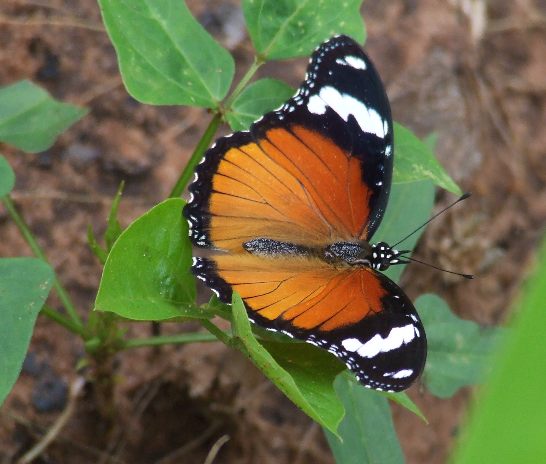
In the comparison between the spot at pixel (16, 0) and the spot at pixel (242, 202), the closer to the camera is the spot at pixel (242, 202).
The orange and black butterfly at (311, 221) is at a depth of 157 mm.
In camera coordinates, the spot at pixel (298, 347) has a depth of 129 mm.
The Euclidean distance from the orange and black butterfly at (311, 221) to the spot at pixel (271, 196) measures 10 mm.
